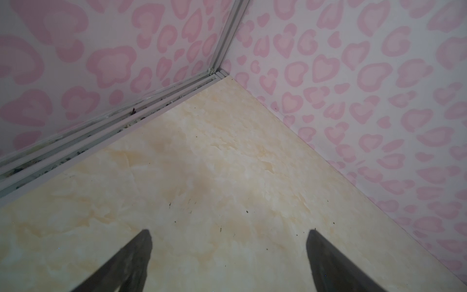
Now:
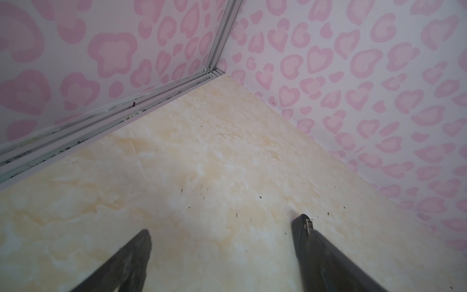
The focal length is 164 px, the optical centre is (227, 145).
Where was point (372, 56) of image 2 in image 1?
[381, 70]
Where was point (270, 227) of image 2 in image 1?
[253, 242]
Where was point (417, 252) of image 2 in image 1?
[404, 271]
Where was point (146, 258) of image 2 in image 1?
on the gripper
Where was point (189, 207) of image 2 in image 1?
[175, 221]
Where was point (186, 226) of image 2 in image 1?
[171, 240]
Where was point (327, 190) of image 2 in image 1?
[319, 204]
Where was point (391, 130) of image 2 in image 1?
[395, 146]
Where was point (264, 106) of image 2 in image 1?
[265, 112]
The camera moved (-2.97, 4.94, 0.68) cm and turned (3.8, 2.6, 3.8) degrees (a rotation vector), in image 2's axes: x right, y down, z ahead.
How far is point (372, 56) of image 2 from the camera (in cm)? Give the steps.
Match in image 1: (381, 70)
Lens distortion: small, but non-square pixels can throw off triangulation
Estimated depth ≈ 45.2 cm
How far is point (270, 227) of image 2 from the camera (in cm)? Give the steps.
Match in image 1: (253, 242)
Lens distortion: small, but non-square pixels can throw off triangulation
Estimated depth ≈ 28.1 cm
